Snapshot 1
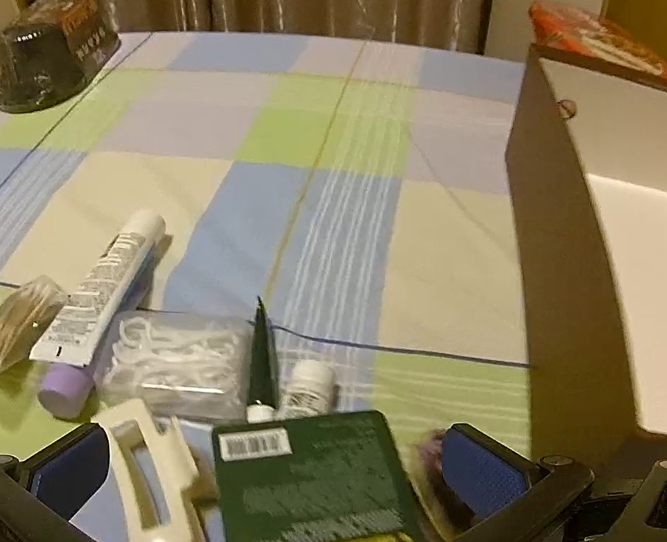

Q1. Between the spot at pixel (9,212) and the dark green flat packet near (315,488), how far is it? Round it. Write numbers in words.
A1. Thirty-six centimetres.

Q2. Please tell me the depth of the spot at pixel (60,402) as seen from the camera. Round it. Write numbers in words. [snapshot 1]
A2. Twenty-six centimetres.

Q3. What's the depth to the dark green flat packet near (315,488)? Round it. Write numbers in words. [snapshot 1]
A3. Twenty-three centimetres.

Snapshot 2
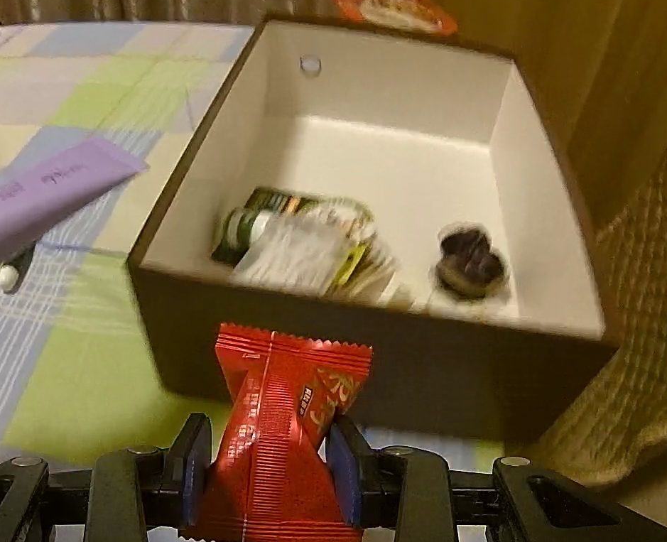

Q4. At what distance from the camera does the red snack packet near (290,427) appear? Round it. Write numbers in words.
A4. Thirteen centimetres.

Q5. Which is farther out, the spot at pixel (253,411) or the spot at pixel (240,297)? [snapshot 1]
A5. The spot at pixel (240,297).

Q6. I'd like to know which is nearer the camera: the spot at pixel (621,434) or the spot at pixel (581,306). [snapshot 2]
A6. The spot at pixel (581,306).

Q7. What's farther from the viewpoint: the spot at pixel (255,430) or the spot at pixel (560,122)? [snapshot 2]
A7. The spot at pixel (560,122).

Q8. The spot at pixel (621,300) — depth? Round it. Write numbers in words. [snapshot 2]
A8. Seventy-eight centimetres.

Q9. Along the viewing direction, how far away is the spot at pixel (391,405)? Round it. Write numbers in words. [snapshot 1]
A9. Thirty centimetres.

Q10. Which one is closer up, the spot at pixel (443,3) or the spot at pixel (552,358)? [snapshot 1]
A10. The spot at pixel (552,358).

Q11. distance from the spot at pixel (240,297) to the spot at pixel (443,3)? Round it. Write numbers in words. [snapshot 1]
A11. One hundred thirty-three centimetres.

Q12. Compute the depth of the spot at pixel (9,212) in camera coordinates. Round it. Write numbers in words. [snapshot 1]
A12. Forty centimetres.

